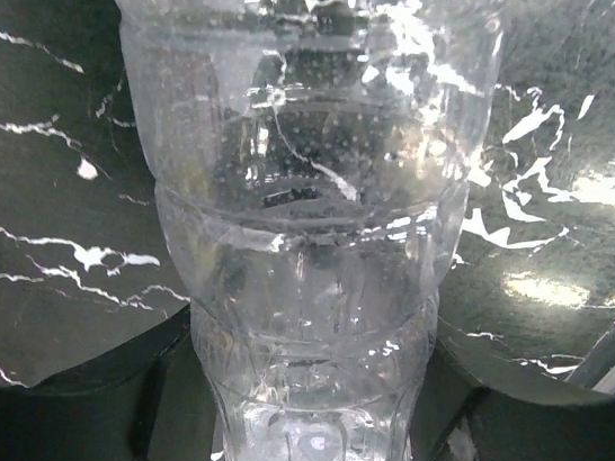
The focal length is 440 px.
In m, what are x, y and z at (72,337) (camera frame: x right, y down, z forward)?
(-0.087, 0.040, 0.162)

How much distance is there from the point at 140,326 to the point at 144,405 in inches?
3.55

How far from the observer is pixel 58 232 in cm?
13.8

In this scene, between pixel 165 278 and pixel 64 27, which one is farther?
pixel 165 278

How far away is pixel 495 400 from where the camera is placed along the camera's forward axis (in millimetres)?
66

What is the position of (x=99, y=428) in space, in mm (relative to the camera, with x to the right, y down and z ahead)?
(-29, 28, 60)

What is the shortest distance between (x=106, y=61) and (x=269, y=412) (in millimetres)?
94

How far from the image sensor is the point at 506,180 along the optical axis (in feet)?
0.44

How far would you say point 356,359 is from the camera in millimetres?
86

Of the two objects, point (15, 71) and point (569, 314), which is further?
point (569, 314)

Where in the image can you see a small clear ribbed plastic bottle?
(309, 253)

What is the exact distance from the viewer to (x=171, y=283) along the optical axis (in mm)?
150

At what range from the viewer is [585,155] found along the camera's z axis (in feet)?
0.42

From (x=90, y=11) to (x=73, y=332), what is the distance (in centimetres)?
11.0

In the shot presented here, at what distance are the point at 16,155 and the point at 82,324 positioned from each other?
6.5 cm

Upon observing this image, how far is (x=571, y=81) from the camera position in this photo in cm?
11.8

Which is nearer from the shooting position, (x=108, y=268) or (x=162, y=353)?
(x=162, y=353)

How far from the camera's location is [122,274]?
14.8 centimetres
